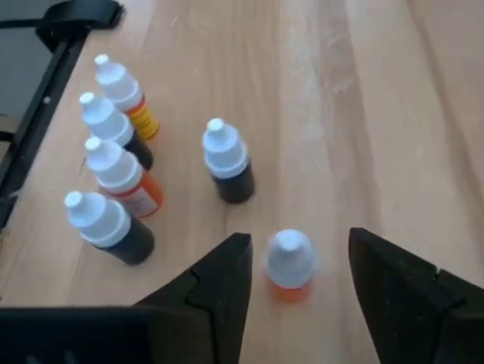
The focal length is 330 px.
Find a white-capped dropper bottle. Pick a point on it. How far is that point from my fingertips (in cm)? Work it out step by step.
Where the fingertips would meet: pixel (301, 240), depth ≈ 10.9 cm
White-capped dropper bottle: pixel (104, 120), depth ≈ 13.9 cm
Forward = object depth - fingertip depth = 13.9 - 10.9 = 3.0 cm
Right of the fingertips ≈ -8.0 cm
Down from the fingertips ≈ -4.6 cm
Straight-line distance = √(forward² + right² + down²) = √(3.0² + (-8.0)² + (-4.6)²) = 9.7 cm
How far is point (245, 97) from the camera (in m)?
0.193
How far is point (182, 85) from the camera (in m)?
0.202
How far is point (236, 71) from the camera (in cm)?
20.4
